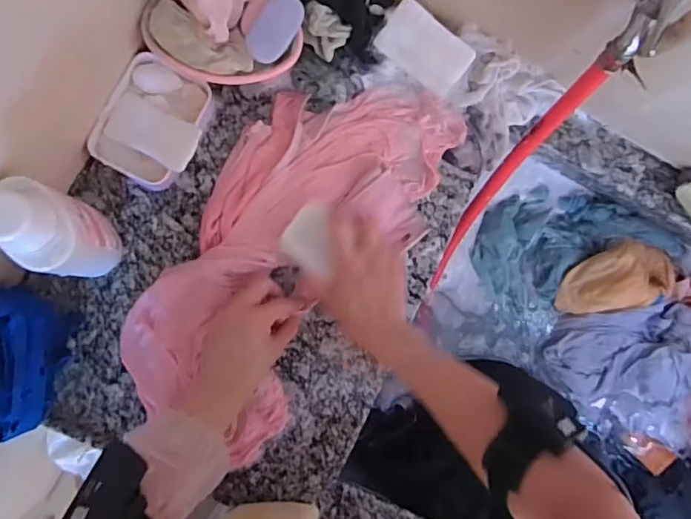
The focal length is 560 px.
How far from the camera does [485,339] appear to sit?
791 millimetres

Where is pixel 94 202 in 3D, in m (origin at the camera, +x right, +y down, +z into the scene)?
(-0.273, -0.063, 0.611)

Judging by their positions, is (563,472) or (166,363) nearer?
(563,472)

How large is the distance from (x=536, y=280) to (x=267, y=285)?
0.418 m

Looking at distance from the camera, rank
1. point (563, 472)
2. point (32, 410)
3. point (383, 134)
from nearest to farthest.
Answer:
point (563, 472) < point (32, 410) < point (383, 134)

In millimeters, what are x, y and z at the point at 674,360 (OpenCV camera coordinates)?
(466, 143, 795)

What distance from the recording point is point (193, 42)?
54.3cm

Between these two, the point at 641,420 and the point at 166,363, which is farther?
the point at 641,420

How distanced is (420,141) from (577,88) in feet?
0.610

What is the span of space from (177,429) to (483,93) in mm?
481

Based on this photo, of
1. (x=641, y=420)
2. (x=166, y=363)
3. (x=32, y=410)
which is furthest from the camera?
(x=641, y=420)

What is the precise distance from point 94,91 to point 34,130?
9.5 centimetres

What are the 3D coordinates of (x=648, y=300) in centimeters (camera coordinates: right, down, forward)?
(42.8, 5.8, 79.2)

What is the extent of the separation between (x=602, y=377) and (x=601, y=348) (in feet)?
0.143

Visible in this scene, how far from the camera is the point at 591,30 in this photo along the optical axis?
57.0cm

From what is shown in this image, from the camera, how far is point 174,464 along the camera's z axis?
18.53 inches

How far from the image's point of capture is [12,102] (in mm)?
429

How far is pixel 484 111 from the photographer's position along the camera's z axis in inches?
25.60

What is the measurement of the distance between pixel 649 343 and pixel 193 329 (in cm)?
63.4

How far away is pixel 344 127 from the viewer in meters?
0.647

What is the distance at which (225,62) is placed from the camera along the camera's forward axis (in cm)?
55.6

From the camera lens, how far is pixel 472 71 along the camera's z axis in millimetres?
638

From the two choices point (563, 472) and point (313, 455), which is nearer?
point (563, 472)
